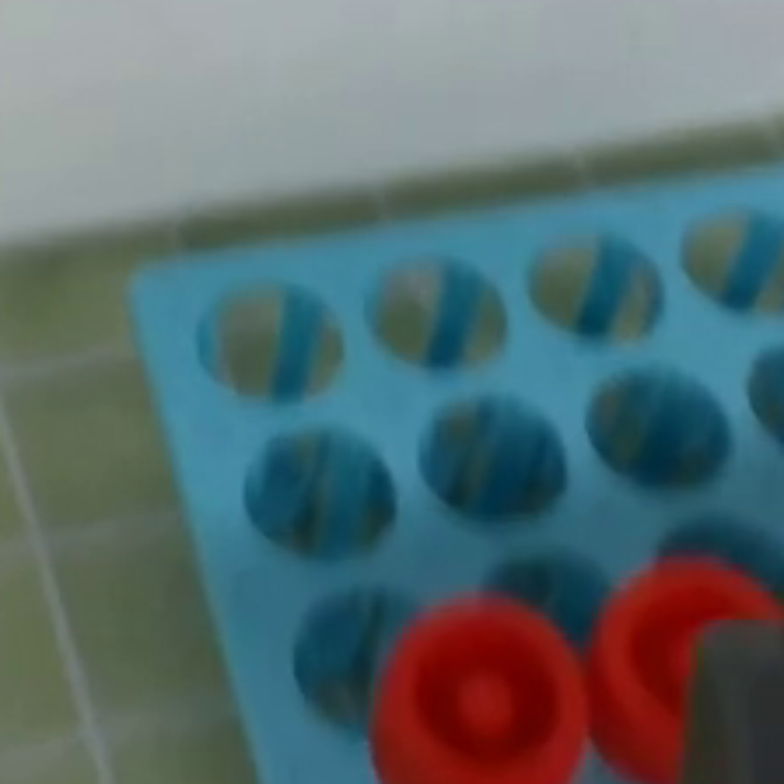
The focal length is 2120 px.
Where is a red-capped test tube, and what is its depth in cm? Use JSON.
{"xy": [481, 701], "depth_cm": 29.3}
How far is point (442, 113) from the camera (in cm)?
46.3
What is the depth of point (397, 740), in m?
0.288
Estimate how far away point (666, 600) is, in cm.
30.3
